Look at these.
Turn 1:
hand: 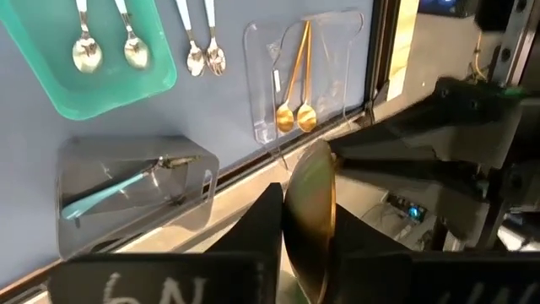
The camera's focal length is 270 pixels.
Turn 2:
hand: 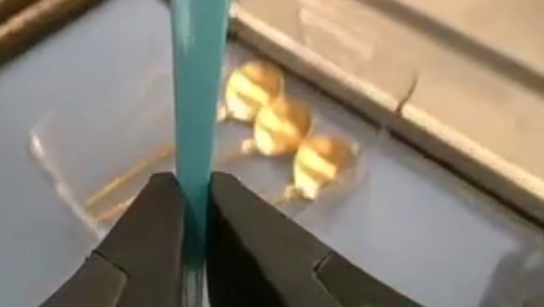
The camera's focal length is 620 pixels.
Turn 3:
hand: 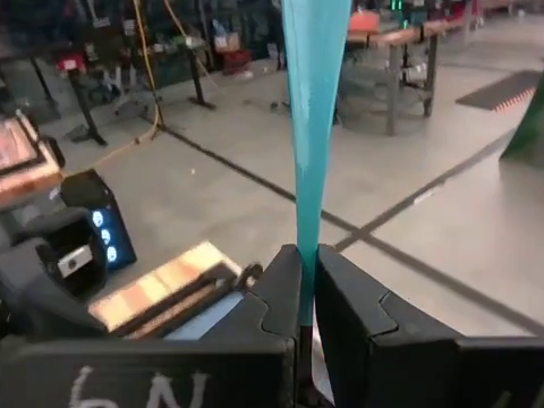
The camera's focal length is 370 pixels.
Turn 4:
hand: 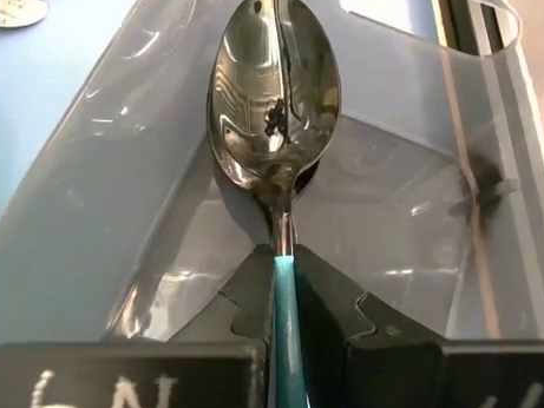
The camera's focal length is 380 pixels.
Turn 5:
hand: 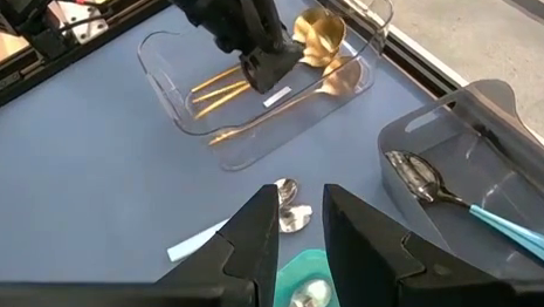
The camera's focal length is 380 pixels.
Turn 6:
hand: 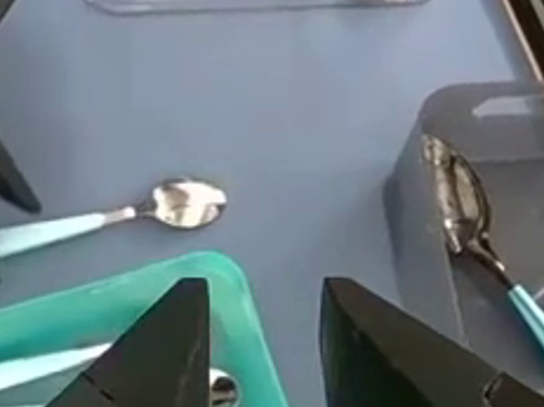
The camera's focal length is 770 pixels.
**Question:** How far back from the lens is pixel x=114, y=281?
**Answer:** about 339 millimetres

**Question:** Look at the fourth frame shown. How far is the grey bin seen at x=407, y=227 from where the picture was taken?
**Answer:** about 162 millimetres

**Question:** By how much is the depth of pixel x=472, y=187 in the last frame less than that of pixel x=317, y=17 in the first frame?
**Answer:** 85 millimetres

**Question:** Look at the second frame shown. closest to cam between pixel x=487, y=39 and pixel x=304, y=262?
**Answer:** pixel x=304, y=262

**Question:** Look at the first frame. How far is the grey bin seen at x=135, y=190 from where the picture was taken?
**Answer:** about 420 millimetres

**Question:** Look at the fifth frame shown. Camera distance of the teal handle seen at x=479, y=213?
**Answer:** about 358 millimetres

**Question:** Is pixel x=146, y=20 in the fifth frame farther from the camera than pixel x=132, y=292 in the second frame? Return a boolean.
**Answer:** true

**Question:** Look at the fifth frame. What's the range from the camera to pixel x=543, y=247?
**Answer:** about 337 millimetres

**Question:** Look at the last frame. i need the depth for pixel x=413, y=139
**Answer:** about 382 millimetres

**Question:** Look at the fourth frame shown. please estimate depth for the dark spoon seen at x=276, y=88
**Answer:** about 109 millimetres

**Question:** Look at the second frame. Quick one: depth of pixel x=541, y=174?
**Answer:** about 1641 millimetres

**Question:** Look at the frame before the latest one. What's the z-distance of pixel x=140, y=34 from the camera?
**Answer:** about 594 millimetres

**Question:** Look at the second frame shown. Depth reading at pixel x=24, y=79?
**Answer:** about 577 millimetres

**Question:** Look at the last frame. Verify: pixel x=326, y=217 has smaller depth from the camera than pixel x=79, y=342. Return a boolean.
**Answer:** false

